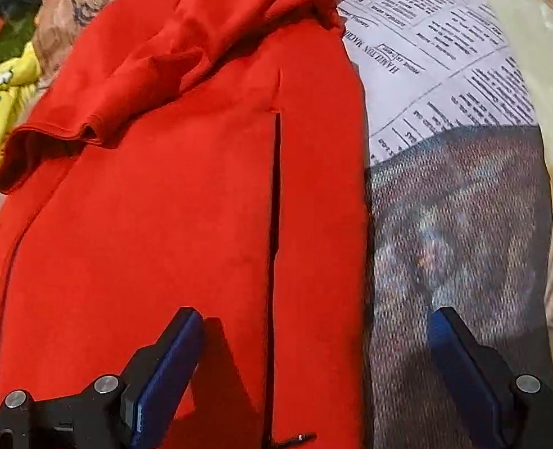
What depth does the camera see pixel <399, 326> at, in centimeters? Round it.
About 11 cm.
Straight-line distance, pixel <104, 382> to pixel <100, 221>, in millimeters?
My estimate is 106 mm.
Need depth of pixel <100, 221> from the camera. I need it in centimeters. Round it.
Somewhere near 16 cm.
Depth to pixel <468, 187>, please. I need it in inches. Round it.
About 4 in.
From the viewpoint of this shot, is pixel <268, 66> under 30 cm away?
Yep.
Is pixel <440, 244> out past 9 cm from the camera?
Yep.
